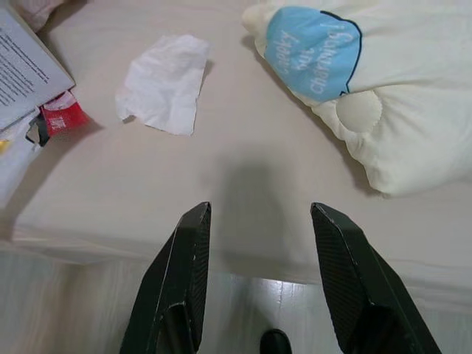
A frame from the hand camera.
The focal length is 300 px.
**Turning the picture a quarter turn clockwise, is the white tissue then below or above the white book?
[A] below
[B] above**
[A] below

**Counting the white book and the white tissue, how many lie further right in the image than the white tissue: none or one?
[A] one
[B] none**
[B] none

